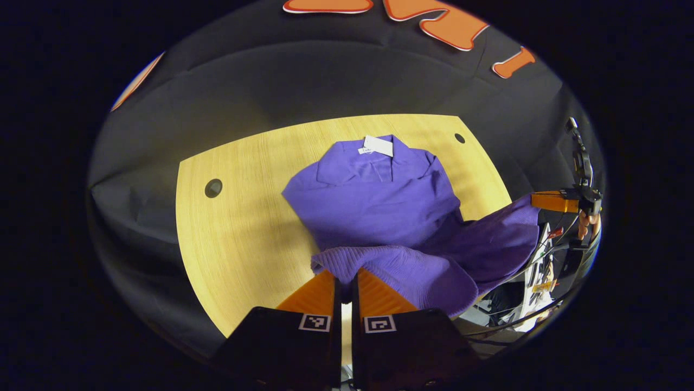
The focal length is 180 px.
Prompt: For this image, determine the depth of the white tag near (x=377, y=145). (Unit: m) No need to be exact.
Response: 0.47m

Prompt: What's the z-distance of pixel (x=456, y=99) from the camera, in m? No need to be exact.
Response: 0.47m

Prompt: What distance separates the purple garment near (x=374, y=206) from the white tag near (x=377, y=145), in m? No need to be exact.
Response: 0.21m

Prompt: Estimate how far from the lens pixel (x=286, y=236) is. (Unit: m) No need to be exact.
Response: 0.36m

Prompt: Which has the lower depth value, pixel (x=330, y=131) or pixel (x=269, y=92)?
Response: Pixel (x=269, y=92)

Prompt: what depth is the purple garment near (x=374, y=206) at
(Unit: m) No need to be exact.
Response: 0.40m

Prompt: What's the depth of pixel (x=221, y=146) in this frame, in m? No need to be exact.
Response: 0.41m

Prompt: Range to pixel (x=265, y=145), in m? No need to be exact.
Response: 0.44m

